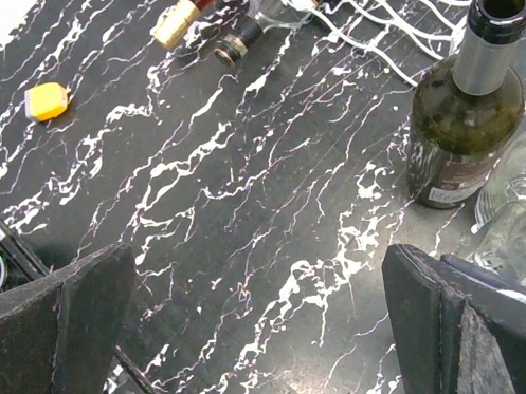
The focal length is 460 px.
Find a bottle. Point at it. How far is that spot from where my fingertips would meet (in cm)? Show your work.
Where the fingertips would meet: pixel (259, 252), depth ≈ 14.9 cm
Bottle: pixel (468, 111), depth ≈ 29.1 cm
Forward = object depth − fingertip depth = 29.1 − 14.9 = 14.2 cm
Right of the fingertips ≈ 12.5 cm
Down from the fingertips ≈ -7.3 cm
Straight-line distance = √(forward² + right² + down²) = √(14.2² + 12.5² + (-7.3)²) = 20.3 cm
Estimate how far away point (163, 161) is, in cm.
57.0
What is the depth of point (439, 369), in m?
0.100
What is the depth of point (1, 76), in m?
0.666
